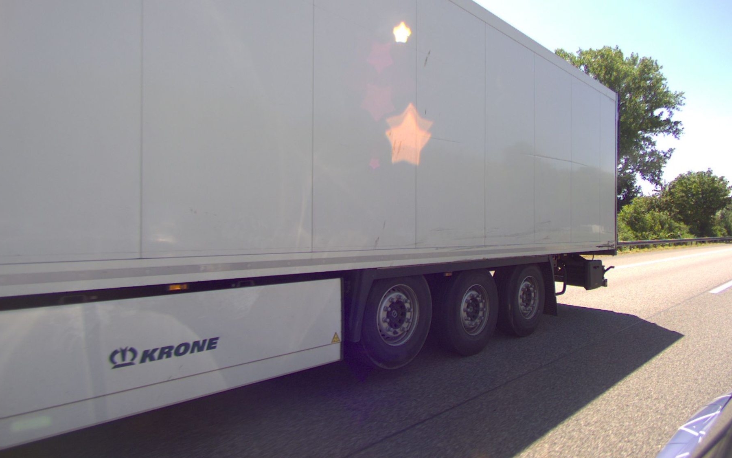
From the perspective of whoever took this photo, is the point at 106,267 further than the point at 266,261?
No

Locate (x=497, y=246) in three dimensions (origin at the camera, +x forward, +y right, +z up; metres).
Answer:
(4.90, 1.59, -0.20)

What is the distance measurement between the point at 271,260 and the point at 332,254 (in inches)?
21.1

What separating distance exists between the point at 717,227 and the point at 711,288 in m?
58.9

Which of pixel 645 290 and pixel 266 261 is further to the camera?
pixel 645 290

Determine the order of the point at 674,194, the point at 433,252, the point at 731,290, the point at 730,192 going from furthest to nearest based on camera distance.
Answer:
1. the point at 730,192
2. the point at 674,194
3. the point at 731,290
4. the point at 433,252

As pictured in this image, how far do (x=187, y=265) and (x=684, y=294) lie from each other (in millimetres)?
10515

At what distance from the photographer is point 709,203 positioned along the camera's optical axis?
50.7 meters

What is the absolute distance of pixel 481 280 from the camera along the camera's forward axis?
807 cm

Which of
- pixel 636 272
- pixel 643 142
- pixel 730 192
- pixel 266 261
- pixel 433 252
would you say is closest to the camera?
pixel 266 261

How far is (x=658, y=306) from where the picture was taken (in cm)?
762

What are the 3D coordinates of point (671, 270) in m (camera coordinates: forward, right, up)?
(14.07, 10.66, -1.39)

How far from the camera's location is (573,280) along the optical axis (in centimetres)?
728

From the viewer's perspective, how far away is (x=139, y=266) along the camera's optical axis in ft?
7.73

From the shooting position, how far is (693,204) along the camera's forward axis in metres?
51.1

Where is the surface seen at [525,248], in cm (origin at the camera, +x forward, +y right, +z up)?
(533, 211, -25)

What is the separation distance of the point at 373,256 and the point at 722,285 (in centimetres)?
1153

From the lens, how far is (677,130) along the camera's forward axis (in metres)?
79.0

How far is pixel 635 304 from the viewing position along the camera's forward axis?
7.85 metres

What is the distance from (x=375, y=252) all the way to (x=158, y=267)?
1684 mm

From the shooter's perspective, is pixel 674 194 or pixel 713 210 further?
pixel 713 210

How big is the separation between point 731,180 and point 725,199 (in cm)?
267

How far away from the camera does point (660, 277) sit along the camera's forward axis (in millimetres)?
12159
